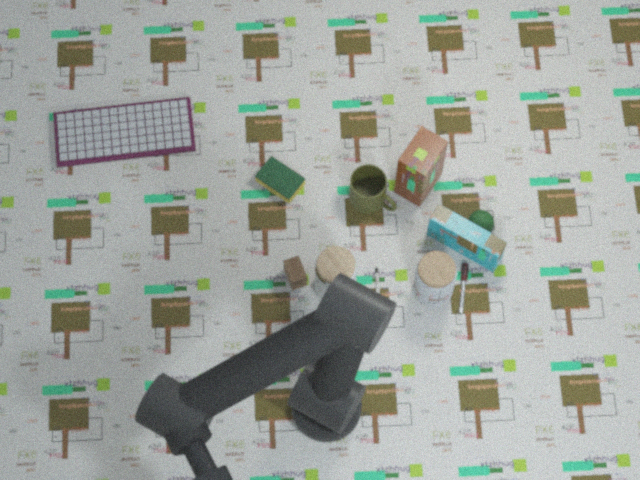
Prompt: How far into the scene is the screwdriver at 463,279, counting from the camera? Tell me briefly.
Response: The camera is separated from the screwdriver at 463,279 by 2.94 m.

Prompt: How far into the scene is the box at 466,238, counting from the camera? Tell me briefly.
Response: The camera is separated from the box at 466,238 by 2.89 m.

Prompt: How far into the scene is the point at 175,98, counting from the camera? Tell me briefly.
Response: The camera is separated from the point at 175,98 by 3.10 m.

Prompt: How far into the scene is the block at 295,273, counting from the camera? Tell me briefly.
Response: The camera is separated from the block at 295,273 by 2.90 m.

Prompt: How far into the scene is the ball at 482,219, counting from the camera? Tell me briefly.
Response: The camera is separated from the ball at 482,219 by 2.95 m.

Prompt: How far into the scene is the point at 450,235, counting from the camera? Tell me briefly.
Response: The camera is separated from the point at 450,235 by 2.92 m.

